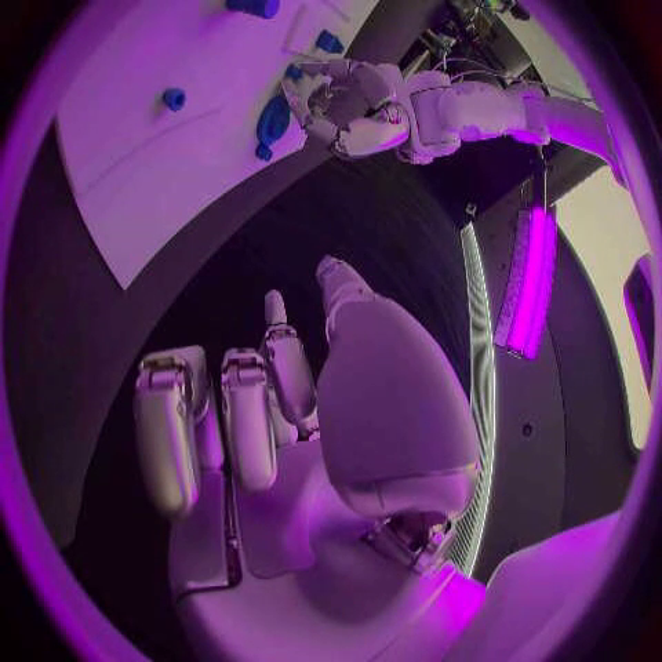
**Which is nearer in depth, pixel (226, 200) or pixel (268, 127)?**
Pixel (268, 127).

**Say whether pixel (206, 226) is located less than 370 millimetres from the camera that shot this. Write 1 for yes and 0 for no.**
1

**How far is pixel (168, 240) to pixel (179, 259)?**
About 53 millimetres.

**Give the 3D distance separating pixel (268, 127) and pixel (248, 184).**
About 108 millimetres.

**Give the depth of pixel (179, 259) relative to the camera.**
About 214 millimetres.

